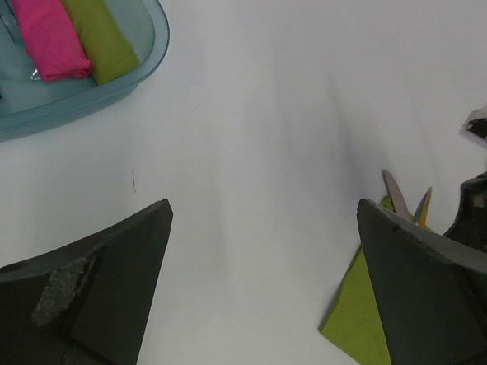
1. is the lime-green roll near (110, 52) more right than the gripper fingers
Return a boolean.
false
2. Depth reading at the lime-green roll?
I'd say 0.334 m.
